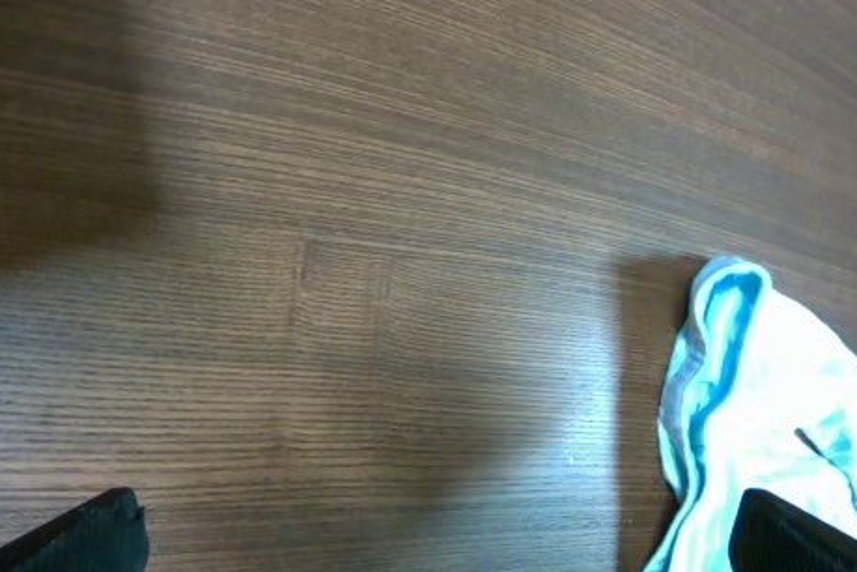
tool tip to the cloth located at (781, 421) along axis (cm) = 22
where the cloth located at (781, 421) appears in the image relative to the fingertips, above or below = above
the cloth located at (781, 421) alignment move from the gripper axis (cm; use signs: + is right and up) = [+20, -15]
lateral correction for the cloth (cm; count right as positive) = +20
